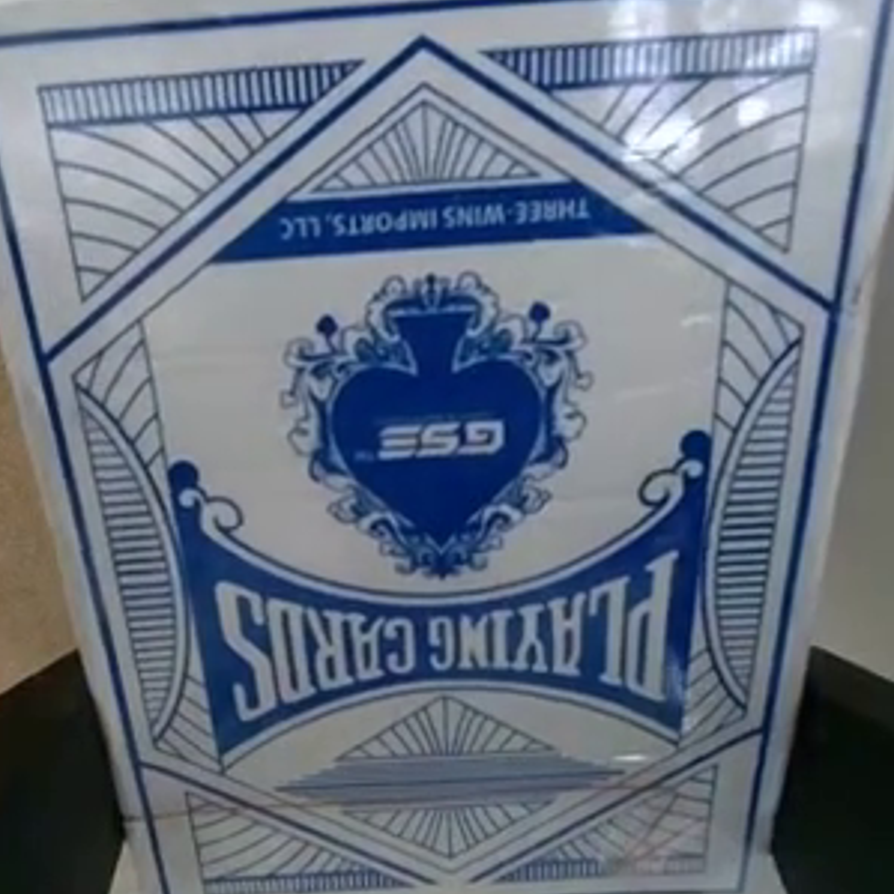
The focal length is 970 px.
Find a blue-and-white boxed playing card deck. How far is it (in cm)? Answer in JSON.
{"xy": [426, 210], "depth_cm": 6.8}
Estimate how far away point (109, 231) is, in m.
0.069
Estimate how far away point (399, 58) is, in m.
0.064
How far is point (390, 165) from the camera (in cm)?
6.7
